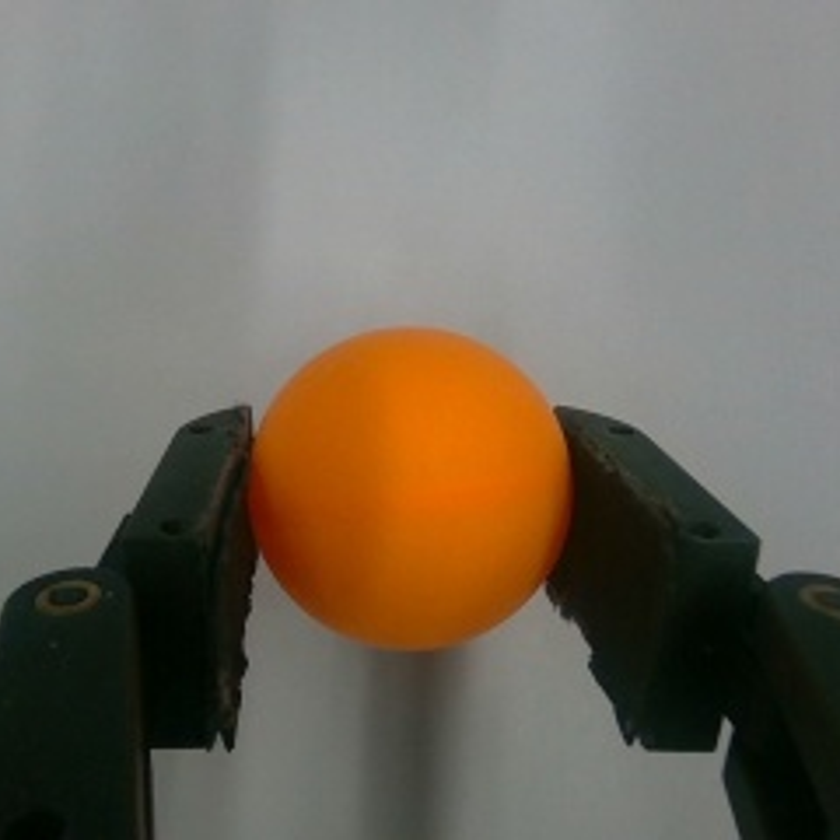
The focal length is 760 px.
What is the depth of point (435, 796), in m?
0.137
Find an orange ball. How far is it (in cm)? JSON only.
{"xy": [411, 484], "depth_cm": 7.3}
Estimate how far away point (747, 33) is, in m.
0.143
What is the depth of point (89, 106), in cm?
15.4
